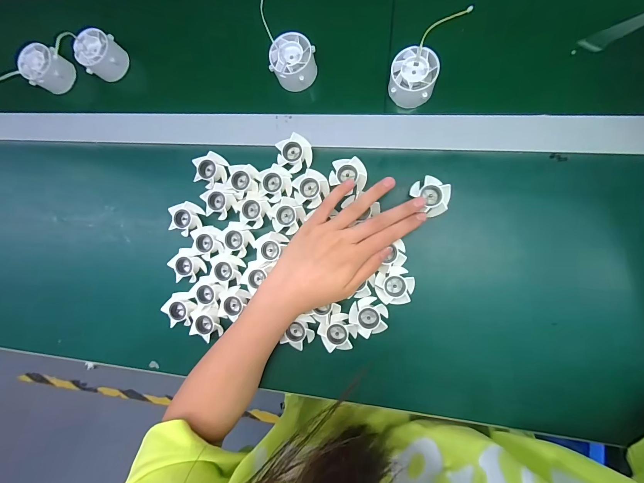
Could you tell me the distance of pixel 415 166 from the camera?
0.337m

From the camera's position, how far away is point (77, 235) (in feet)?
1.335

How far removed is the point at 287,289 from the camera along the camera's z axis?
29.6cm

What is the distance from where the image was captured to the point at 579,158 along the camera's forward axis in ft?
1.002

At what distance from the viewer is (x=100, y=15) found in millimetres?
1093

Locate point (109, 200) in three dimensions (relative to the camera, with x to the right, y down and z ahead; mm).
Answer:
(-281, -55, 391)

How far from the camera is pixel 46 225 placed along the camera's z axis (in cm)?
41.4

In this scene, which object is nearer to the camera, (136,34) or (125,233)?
(125,233)

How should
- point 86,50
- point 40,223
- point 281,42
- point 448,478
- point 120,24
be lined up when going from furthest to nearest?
1. point 120,24
2. point 40,223
3. point 86,50
4. point 281,42
5. point 448,478

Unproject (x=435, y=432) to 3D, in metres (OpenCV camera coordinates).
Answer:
(0.125, 0.212, 0.327)

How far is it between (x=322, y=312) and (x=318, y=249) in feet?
0.269

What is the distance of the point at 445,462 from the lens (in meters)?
0.298

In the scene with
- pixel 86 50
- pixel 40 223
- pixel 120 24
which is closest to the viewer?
pixel 86 50

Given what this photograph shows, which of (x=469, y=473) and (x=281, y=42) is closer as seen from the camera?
(x=469, y=473)

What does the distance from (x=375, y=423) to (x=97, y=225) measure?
452 mm

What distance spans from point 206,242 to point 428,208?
0.262 meters

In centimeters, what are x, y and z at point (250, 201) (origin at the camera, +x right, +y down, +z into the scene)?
(-8.4, -4.7, 34.9)

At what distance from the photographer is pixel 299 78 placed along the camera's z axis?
34.4cm

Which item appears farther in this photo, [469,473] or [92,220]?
[92,220]

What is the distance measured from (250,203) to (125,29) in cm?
129.1

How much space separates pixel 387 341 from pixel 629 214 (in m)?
0.288

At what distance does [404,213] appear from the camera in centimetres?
30.5

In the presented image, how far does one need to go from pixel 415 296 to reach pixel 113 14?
151.0 cm
